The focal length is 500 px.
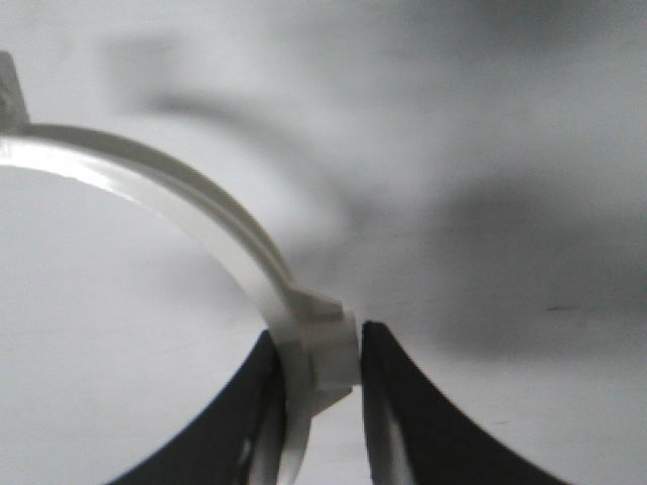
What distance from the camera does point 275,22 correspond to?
5.36 inches

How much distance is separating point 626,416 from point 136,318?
17.2cm

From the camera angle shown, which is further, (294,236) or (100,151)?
(294,236)

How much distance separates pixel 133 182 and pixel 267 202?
2.46 inches

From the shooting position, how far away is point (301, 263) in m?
0.161

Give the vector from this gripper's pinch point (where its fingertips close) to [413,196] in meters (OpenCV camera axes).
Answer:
(0.026, -0.042, 0.035)

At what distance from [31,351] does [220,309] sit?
0.071 m

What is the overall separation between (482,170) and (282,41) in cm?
6.8

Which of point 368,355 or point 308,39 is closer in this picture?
point 368,355

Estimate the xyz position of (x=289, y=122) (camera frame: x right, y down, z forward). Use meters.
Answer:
(-0.009, -0.032, 0.145)

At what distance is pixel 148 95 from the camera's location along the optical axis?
0.145 m

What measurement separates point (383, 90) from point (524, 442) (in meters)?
0.134

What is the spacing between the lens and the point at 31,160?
3.72 inches

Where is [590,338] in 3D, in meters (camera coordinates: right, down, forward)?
(0.088, 0.035, 0.164)

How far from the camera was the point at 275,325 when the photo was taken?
0.102m

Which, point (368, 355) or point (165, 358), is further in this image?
point (165, 358)

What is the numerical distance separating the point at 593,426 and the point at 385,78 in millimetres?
141

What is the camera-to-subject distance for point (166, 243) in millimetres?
161

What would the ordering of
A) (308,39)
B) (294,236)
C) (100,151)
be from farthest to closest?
(294,236)
(308,39)
(100,151)

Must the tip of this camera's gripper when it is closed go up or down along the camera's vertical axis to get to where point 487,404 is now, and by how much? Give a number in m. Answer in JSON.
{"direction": "down", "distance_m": 0.029}

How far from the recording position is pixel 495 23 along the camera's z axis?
134 millimetres

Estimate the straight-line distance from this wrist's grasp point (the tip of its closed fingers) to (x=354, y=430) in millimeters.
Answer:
78

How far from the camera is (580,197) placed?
0.488ft

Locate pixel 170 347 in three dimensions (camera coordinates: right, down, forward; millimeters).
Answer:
(-52, 41, 174)

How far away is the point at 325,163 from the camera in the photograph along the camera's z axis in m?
0.149

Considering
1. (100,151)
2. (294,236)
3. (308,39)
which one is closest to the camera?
(100,151)

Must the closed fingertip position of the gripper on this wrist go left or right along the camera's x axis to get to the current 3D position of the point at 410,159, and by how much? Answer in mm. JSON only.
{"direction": "right", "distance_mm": 24}
